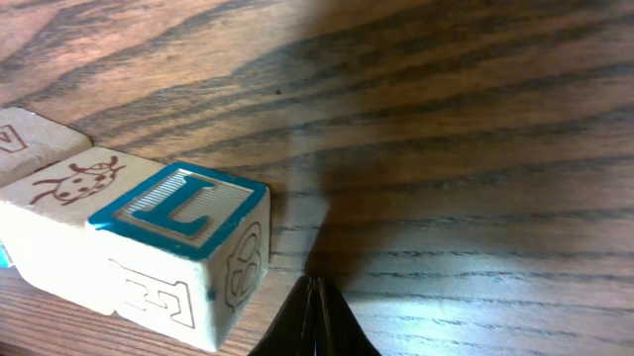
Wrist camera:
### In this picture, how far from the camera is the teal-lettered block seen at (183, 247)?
About 6.3 cm

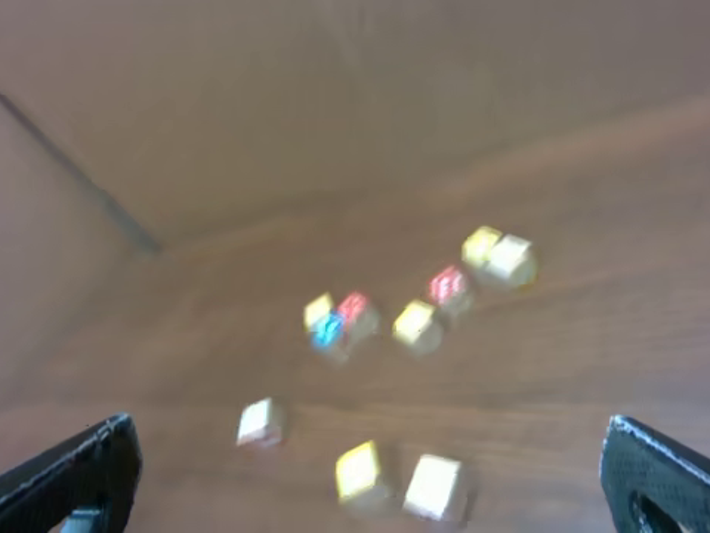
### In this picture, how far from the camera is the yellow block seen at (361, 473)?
About 34.9 cm

